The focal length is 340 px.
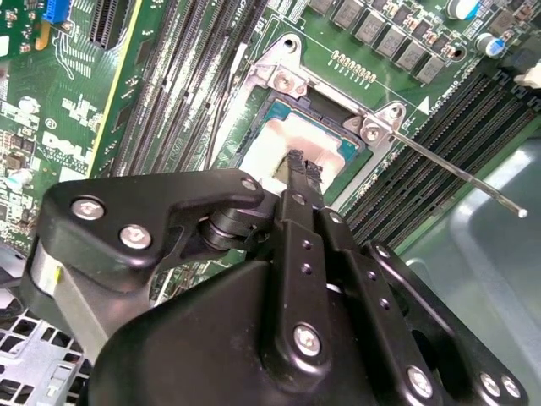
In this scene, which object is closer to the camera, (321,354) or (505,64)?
(321,354)

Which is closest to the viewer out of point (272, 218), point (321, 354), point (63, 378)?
point (321, 354)

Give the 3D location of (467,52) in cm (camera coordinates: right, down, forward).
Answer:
(8.1, -6.1, 13.6)

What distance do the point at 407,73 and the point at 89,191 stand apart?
0.130m

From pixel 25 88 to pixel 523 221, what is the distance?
232 millimetres

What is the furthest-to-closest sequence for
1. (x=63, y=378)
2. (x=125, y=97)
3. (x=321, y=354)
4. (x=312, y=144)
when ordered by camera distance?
(x=63, y=378) → (x=312, y=144) → (x=125, y=97) → (x=321, y=354)

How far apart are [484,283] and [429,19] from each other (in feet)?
0.377

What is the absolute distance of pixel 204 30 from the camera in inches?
5.26

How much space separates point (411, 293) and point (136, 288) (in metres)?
0.080

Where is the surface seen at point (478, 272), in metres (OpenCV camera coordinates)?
(0.097, 0.033, 0.154)

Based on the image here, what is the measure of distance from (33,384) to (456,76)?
0.993ft

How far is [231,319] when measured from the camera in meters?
0.066

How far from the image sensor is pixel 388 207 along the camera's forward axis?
0.592 ft

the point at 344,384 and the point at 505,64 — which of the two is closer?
the point at 344,384

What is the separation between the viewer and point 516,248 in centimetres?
14.5

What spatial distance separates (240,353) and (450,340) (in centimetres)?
6.3

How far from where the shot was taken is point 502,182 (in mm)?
166

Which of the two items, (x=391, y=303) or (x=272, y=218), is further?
(x=272, y=218)

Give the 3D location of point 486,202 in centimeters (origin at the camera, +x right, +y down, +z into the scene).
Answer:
(11.1, 0.1, 17.0)

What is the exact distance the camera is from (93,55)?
0.142 metres

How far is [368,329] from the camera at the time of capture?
7.7cm

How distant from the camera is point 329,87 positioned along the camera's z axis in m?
0.142

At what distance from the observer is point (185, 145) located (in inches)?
6.42
